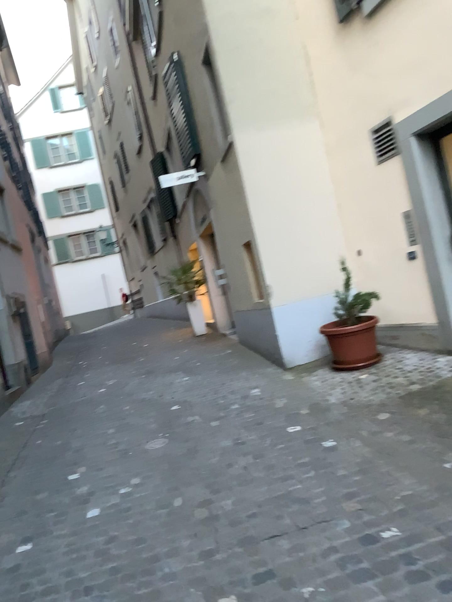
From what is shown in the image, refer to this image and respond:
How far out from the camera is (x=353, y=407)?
3963 millimetres

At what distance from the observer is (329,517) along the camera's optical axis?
2482 millimetres

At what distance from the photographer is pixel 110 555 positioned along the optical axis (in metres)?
2.53

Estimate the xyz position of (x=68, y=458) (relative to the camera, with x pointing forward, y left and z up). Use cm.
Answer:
(409, 128, -134)

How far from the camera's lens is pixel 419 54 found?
4340 mm

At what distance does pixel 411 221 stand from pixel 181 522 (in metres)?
3.43

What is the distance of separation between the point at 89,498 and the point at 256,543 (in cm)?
134

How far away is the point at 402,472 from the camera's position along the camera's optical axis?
9.13 feet

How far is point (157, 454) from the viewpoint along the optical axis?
3.80m

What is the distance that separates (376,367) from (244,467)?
6.76ft

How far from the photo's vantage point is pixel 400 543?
219cm

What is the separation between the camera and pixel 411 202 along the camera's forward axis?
181 inches

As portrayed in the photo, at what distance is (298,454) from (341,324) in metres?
1.95

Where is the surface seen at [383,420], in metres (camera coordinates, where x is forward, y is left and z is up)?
(3.55, -1.13, -0.90)

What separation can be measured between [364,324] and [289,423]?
4.91 feet

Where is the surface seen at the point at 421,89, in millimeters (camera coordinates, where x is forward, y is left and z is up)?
(4348, -1706, 1782)

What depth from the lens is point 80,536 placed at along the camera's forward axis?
2.78m
